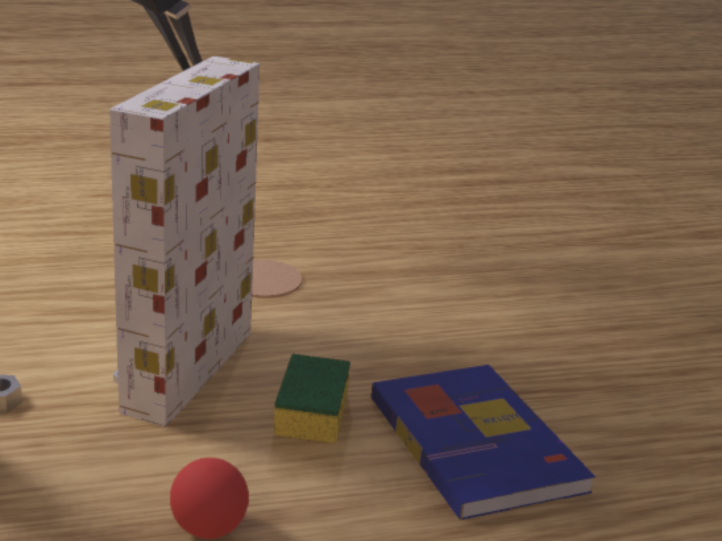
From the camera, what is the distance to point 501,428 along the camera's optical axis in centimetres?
102.0

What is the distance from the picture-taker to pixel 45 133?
1724mm

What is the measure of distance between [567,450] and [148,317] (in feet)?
1.360

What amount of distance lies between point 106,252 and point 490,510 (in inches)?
25.60

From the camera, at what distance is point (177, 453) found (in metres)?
0.970

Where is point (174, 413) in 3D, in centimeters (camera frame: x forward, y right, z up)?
(101.9, -18.5, -14.3)

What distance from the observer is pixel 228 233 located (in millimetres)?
1053

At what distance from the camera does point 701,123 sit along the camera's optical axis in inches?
79.82

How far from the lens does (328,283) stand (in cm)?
130.7

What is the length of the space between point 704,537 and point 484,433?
21.1cm

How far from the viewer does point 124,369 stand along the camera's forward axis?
0.992 meters

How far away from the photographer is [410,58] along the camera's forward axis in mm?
2321

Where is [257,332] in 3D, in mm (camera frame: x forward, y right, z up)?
(1184, -119, -71)

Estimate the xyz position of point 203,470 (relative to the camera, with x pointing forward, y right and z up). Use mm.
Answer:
(846, -130, -165)

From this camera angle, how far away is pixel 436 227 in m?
1.491
